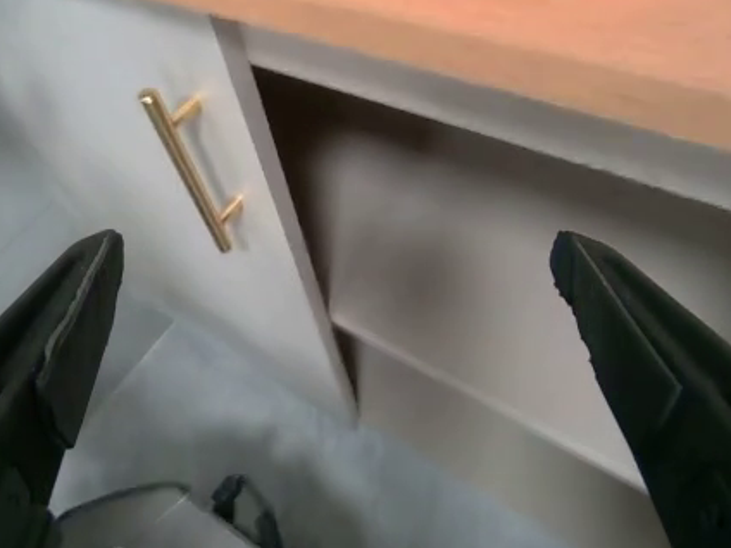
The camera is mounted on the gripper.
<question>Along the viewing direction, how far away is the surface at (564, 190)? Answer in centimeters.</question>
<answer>59.9 cm</answer>
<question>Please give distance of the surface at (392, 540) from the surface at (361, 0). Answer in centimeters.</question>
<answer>77.0 cm</answer>
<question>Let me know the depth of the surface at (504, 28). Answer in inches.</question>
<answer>6.9 in</answer>
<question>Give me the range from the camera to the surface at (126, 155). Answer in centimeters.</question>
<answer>43.6 cm</answer>
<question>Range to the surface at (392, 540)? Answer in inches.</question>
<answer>31.6 in</answer>
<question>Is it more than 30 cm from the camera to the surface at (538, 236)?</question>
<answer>yes</answer>
